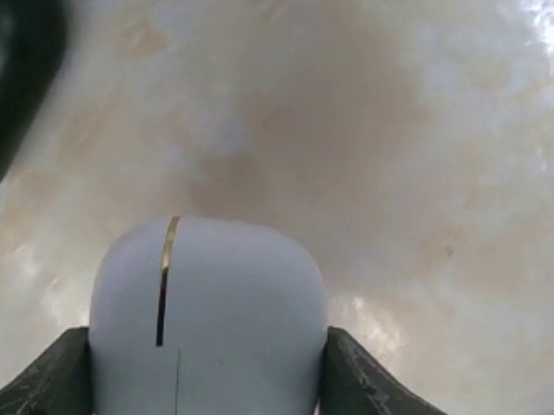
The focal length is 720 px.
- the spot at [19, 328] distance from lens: 0.190 metres.
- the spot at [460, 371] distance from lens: 0.177 metres.
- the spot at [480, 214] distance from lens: 0.164 metres.
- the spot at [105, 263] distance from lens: 0.129 metres.
